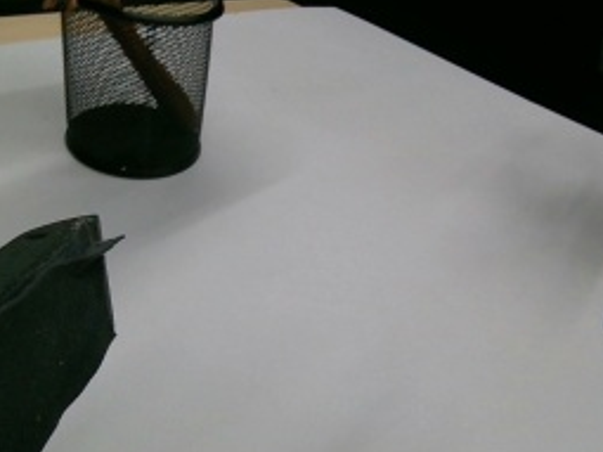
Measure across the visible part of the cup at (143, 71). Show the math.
Actual span ≈ 7.4 cm
Edge pixels: (64, 58), (206, 82)
Span in pixels = sqrt((206 - 64)^2 + (82 - 58)^2) = 144 px
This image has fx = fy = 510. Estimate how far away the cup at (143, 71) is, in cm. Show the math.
Distance = focal length * actual span / span in pixels = 510 * 7.4 / 144 = 26.2 cm
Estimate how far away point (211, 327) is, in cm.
23.5
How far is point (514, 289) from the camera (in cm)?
31.7
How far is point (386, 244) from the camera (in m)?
0.319
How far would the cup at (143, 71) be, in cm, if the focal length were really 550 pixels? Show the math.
Distance = focal length * actual span / span in pixels = 550 * 7.4 / 144 = 28.3 cm
